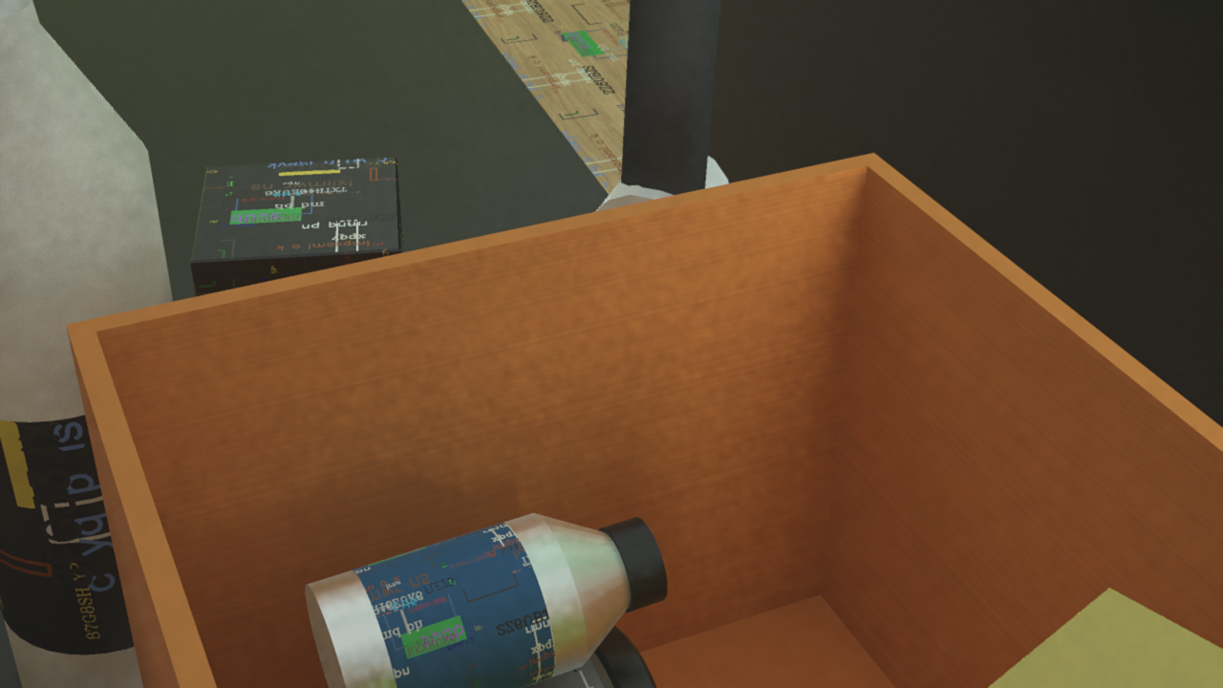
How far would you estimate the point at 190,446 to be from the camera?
54.7 centimetres

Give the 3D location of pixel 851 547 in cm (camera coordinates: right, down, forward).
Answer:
(10.3, 8.7, 69.0)

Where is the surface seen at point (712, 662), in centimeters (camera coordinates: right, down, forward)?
(4.3, 13.7, 69.3)

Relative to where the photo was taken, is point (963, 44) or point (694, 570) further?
point (963, 44)

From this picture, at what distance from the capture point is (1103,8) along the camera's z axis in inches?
41.77

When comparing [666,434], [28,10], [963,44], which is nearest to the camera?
[28,10]

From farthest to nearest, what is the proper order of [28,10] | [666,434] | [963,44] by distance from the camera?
[963,44]
[666,434]
[28,10]

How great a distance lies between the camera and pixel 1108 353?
505 millimetres

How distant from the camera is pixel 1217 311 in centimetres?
100.9

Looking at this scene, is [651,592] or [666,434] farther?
[666,434]

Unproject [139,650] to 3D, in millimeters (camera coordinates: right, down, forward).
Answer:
(-164, 106, 560)

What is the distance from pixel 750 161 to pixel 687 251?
1.084 metres

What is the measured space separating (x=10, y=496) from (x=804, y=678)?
32.8cm

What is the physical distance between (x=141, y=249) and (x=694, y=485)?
236 millimetres

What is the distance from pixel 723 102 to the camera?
5.572 feet

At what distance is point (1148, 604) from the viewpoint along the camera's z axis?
0.511 meters

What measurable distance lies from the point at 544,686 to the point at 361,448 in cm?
10.7

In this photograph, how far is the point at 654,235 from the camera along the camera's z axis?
583 millimetres

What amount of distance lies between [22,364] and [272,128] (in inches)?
22.90

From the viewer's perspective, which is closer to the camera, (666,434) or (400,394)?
(400,394)

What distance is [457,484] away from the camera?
605 millimetres

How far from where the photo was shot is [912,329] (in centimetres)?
60.4

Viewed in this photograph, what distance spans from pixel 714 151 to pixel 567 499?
1155 millimetres
